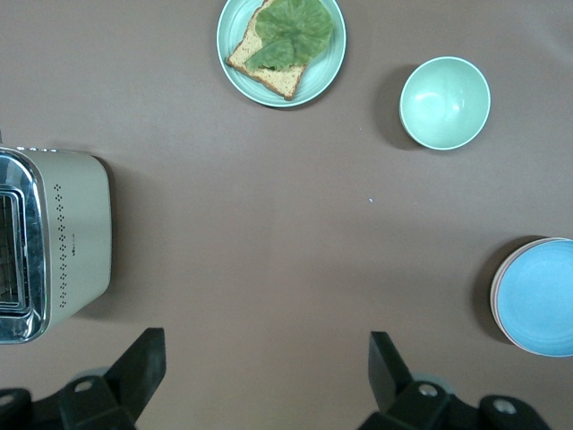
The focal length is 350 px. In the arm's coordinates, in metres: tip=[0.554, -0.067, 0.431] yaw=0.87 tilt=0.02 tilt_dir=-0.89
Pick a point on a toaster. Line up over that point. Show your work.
Toaster: at (55, 190)
Where the gripper would land: (284, 228)
Offset right in the picture ≈ -0.290 m
Offset up in the picture ≈ 0.074 m
Picture right, in the arm's axes = (cos(yaw), sin(yaw)) = (cos(0.87), sin(0.87)) = (0.645, 0.764)
Picture up, in the arm's axes = (-sin(yaw), cos(yaw)) = (-0.764, 0.645)
Move = offset right · picture right + offset up · picture up = -0.290 · (0.645, 0.764) + 0.074 · (-0.764, 0.645) = (-0.244, -0.174) m
Goal = tip + move = (0.554, -0.067) + (-0.244, -0.174) = (0.310, -0.241) m
Distance to move = √((-0.244)² + (-0.174)²) = 0.300 m
Lined up already (within 0.02 m)? 0.300 ≥ 0.02, so no
